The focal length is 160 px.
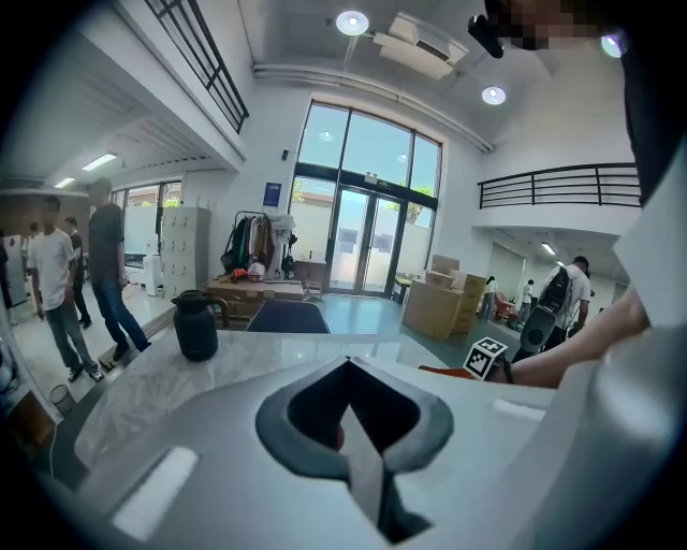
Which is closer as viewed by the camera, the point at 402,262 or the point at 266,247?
the point at 266,247

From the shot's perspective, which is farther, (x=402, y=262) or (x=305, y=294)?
(x=402, y=262)

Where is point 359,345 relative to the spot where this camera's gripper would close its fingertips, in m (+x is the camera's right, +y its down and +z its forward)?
(0.050, 0.244, 0.569)

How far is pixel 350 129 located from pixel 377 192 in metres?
1.582

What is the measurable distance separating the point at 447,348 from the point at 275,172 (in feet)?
13.401

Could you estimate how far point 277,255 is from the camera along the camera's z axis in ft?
9.497

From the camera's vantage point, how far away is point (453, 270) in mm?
2520

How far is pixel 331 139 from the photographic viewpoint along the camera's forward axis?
2809 millimetres

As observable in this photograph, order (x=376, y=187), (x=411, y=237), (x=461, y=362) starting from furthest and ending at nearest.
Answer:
(x=411, y=237) > (x=376, y=187) > (x=461, y=362)

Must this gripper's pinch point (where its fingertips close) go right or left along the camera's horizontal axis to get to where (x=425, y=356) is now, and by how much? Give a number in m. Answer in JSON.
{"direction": "right", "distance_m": 0.346}

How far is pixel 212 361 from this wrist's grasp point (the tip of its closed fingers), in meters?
0.574

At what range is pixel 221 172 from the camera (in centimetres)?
232.0

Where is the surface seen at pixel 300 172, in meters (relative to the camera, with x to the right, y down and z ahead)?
(-0.903, -2.083, 2.824)

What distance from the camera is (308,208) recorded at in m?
3.085

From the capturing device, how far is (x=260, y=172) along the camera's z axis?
2498 millimetres

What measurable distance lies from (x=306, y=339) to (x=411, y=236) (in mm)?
3663

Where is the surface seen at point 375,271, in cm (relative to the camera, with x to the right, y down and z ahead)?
(67.4, -14.4, 367.1)

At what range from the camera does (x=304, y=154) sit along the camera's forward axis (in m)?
2.786

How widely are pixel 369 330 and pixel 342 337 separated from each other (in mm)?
1688

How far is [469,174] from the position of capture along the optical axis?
3.239m

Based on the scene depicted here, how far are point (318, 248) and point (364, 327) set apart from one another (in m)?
1.829

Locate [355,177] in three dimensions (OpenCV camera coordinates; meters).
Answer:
(0.211, -2.078, 3.064)

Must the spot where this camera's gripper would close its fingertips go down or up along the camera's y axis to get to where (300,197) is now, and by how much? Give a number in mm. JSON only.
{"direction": "up", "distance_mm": 1666}

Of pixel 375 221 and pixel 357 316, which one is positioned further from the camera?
pixel 375 221

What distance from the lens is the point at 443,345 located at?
208.2cm

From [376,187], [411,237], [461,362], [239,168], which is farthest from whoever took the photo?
[411,237]

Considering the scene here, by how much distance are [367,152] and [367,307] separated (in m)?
3.342
